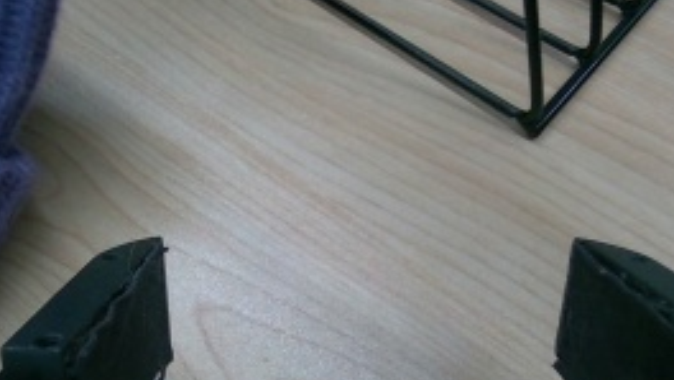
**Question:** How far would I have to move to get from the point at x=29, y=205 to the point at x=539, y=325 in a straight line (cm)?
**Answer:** 13.5 centimetres or so.

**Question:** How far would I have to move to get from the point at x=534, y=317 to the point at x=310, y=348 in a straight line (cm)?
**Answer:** 5.5 centimetres or so.

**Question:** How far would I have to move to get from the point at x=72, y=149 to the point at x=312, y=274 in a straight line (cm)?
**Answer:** 7.8 centimetres or so.

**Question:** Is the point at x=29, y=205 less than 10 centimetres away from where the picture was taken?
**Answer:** no

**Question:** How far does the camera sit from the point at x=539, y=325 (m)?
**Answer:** It's about 0.133 metres away.

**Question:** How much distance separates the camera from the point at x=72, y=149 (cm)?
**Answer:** 15.5 centimetres from the camera.

